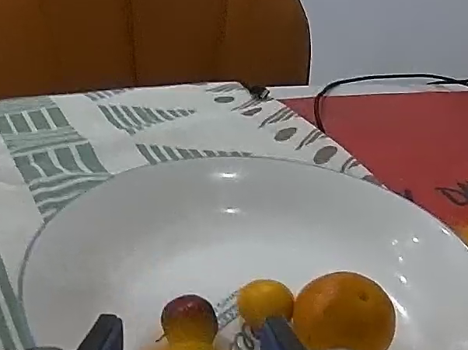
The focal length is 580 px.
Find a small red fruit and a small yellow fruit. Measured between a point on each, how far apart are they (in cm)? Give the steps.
Small red fruit: at (189, 315), depth: about 22.9 cm
Small yellow fruit: at (264, 299), depth: about 24.0 cm
Offset across the image: about 3.2 cm
Depth offset = 24.0 - 22.9 = 1.1 cm
Total distance = sqrt(offset across the image^2 + depth offset^2) = sqrt(3.2^2 + 1.1^2) = 3.4 cm
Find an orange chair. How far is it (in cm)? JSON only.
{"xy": [134, 7], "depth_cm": 74.5}
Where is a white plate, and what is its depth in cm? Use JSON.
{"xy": [123, 232], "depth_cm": 27.8}
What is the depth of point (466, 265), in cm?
25.2
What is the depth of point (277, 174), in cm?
31.5
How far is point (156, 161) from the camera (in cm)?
38.6
